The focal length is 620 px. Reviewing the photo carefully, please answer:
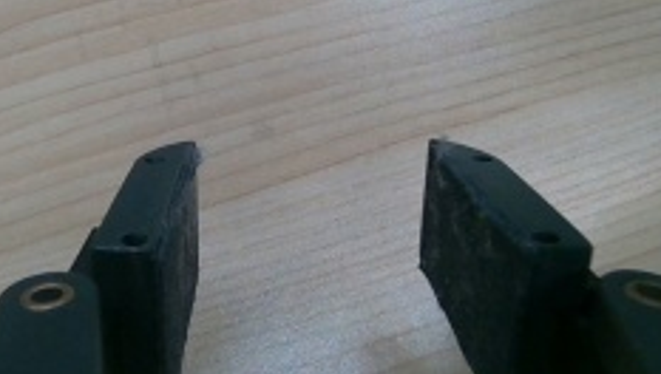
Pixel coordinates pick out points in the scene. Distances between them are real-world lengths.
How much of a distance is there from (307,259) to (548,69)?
87 millimetres

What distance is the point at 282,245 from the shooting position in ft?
0.449

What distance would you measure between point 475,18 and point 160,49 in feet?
0.295

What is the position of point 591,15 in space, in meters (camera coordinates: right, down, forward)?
(0.074, -0.049, 0.185)

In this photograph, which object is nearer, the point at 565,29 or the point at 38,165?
the point at 38,165

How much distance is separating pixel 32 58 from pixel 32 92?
13mm

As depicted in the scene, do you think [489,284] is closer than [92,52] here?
Yes

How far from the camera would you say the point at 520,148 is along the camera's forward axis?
0.157 meters

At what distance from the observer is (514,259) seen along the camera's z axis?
0.077m

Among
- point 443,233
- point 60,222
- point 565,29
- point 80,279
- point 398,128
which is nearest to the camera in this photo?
point 80,279

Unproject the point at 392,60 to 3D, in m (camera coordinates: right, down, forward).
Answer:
(0.016, -0.034, 0.169)

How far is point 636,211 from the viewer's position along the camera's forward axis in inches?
5.91

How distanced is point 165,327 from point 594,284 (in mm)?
51

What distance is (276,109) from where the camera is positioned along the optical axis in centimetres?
15.7

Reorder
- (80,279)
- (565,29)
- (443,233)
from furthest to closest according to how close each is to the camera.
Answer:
1. (565,29)
2. (443,233)
3. (80,279)

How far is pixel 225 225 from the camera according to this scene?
138mm

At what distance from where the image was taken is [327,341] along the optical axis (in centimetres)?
12.6

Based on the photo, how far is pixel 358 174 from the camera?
0.487ft

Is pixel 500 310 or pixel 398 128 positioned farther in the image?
pixel 398 128

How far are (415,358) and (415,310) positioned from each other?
1.0 centimetres

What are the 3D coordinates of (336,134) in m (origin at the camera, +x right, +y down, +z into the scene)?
(0.001, -0.013, 0.154)

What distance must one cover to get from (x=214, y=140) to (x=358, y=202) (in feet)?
0.126

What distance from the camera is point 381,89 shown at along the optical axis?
16.3 centimetres
